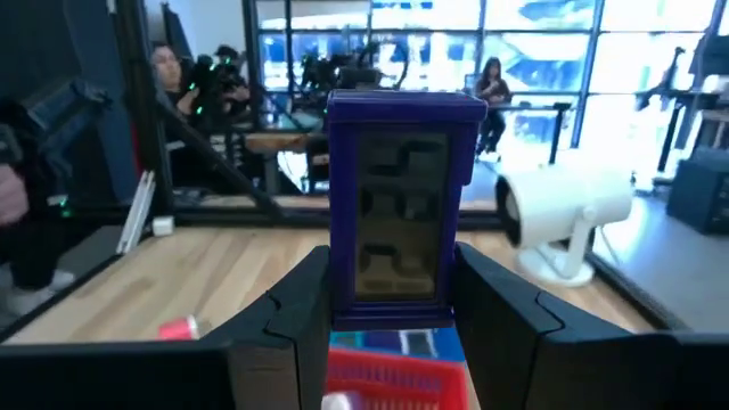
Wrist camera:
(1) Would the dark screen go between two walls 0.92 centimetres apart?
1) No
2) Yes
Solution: 1
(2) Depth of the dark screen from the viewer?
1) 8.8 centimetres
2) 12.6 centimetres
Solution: 1
